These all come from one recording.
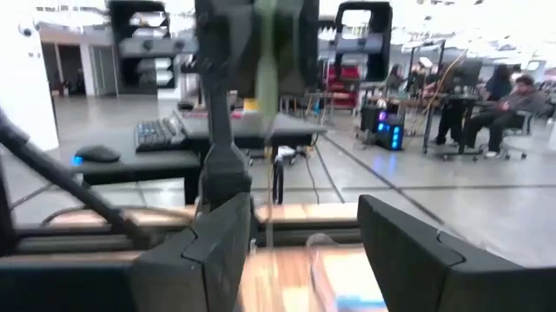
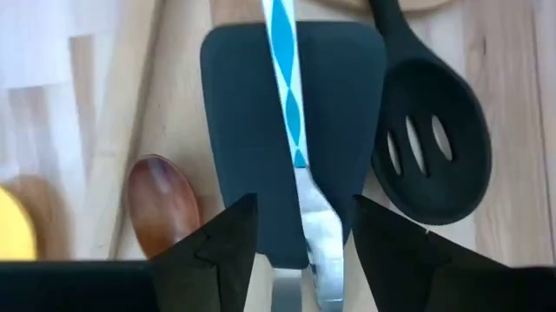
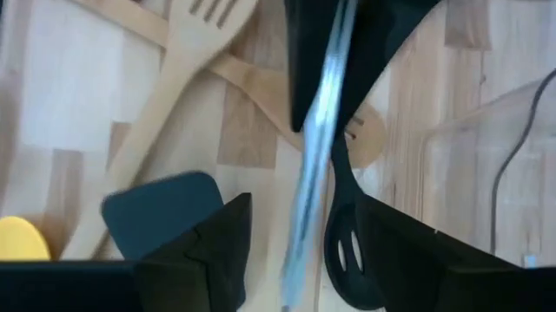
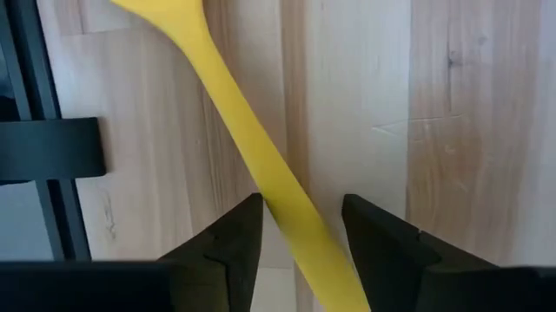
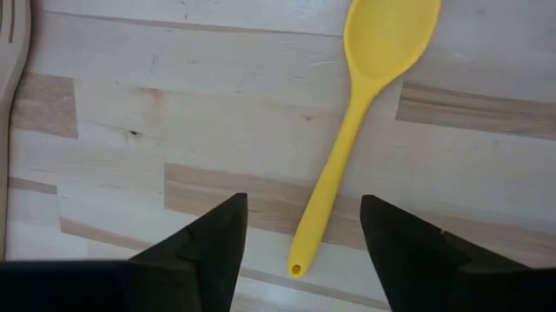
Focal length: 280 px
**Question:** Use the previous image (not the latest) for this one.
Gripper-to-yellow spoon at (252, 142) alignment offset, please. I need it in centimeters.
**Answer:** left by 1.9, up by 2.6

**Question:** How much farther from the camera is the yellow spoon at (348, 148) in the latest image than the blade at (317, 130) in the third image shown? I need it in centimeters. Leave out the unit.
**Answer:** 6.7

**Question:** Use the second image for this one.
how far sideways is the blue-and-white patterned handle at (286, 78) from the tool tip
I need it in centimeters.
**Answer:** left by 0.7

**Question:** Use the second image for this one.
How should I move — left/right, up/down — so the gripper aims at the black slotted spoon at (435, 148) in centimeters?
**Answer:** right by 6.8, up by 1.0

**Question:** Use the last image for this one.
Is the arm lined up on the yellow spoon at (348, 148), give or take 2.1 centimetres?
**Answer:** no

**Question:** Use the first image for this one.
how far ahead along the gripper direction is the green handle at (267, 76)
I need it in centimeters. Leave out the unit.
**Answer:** 5.0

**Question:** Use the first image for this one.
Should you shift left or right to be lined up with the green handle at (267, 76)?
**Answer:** left

